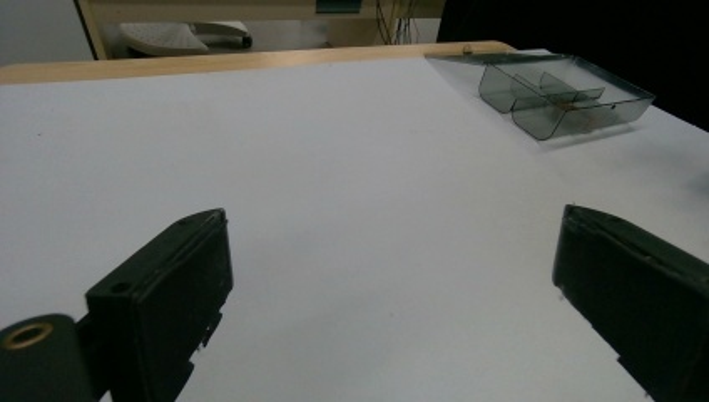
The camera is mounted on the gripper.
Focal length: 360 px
Seen from the camera, which is farther off, point (188, 240) or the box @ (564, 92)?
A. point (188, 240) B. the box @ (564, 92)

B

Seen from the camera, which is farther off, point (581, 293) or point (101, 245)?
A. point (101, 245) B. point (581, 293)

A

Seen from the camera, which is farther off, point (169, 173) or point (537, 64)?
A. point (169, 173) B. point (537, 64)

B

